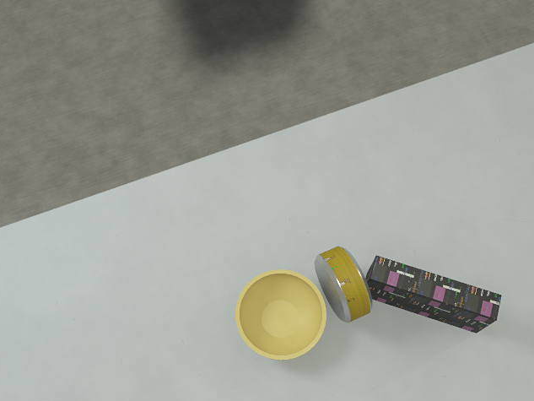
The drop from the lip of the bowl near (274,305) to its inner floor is 1.1 inches.
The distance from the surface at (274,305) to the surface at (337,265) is 4.3 inches.
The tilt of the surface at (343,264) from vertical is 74 degrees.
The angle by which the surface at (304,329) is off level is 33 degrees.
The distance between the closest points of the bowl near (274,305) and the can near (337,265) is 0.3 inches.
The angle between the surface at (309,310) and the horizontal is 36 degrees.
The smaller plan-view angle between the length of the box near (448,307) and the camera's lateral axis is 19 degrees.
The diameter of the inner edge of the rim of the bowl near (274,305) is 3.8 inches.
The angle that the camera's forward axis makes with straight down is 23 degrees.
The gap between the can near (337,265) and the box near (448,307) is 0.2 inches.
